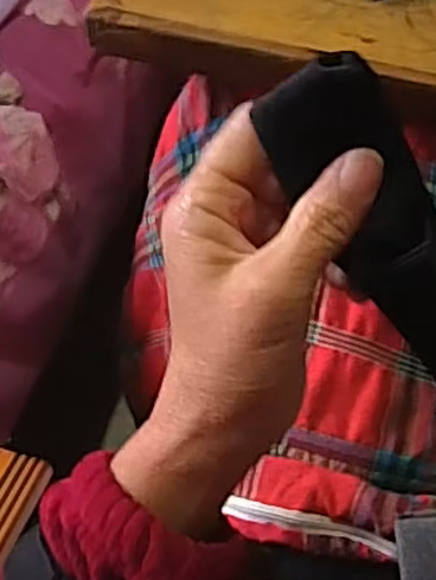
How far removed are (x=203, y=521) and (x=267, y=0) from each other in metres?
0.39

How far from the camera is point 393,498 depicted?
1.533 feet

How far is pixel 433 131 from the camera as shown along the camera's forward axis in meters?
0.53

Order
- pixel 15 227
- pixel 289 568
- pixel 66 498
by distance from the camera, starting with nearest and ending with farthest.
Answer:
pixel 66 498, pixel 289 568, pixel 15 227

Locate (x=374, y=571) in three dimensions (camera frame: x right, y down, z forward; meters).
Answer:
(0.099, 0.177, 0.476)

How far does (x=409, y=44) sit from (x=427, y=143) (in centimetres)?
6.8

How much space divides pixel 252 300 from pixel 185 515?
8.8cm

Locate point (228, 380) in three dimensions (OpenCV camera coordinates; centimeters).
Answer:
(0.3, 3.0, 25.9)

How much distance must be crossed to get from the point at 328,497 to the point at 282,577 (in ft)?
0.19

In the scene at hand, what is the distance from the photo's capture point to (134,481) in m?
0.27

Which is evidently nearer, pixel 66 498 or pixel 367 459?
pixel 66 498

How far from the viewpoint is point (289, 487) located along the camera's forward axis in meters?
0.48

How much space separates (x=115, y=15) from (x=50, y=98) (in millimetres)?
243

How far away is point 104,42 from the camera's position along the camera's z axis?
552 millimetres

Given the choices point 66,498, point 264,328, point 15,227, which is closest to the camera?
point 264,328

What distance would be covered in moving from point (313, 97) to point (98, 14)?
1.075 ft

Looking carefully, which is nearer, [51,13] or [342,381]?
[342,381]

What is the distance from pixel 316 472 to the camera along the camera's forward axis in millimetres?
482

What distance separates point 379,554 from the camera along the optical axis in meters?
0.48

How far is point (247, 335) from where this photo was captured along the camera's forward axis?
254 mm

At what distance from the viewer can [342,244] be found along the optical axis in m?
0.26

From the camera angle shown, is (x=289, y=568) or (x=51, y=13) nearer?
(x=289, y=568)

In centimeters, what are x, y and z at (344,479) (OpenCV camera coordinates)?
(7.9, 12.0, 48.0)
